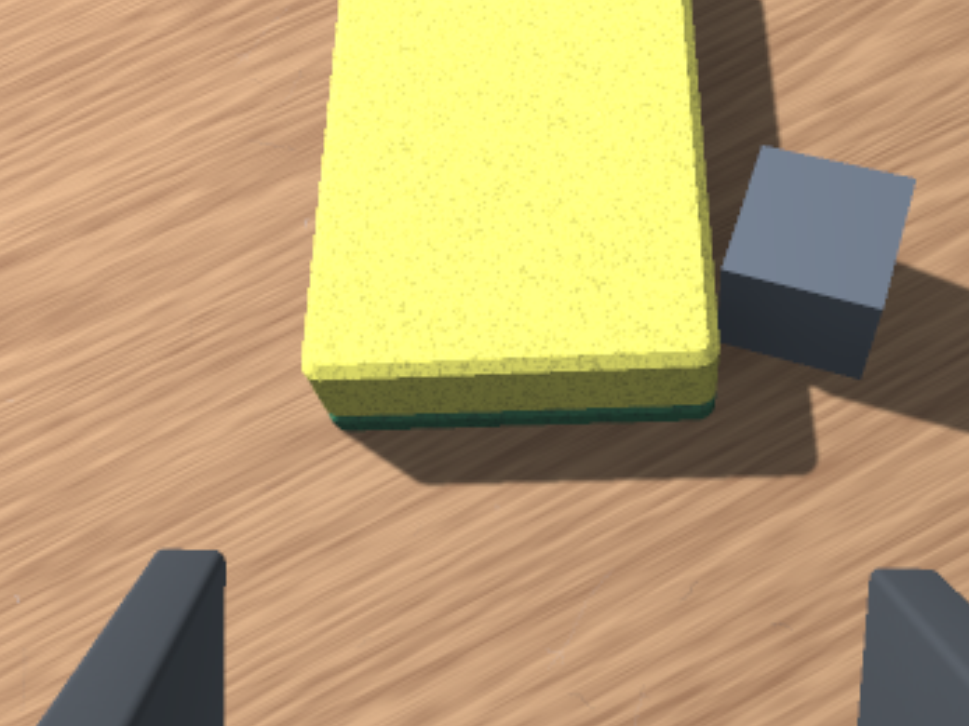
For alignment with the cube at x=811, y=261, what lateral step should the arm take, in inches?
2.0in to the right
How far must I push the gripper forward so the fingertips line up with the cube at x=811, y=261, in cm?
9.1cm
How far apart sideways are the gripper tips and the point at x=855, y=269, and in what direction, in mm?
58mm to the right
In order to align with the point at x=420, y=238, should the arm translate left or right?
Left
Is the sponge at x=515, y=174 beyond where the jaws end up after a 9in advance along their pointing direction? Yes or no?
No
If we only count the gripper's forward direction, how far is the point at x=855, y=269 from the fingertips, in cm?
8.8cm
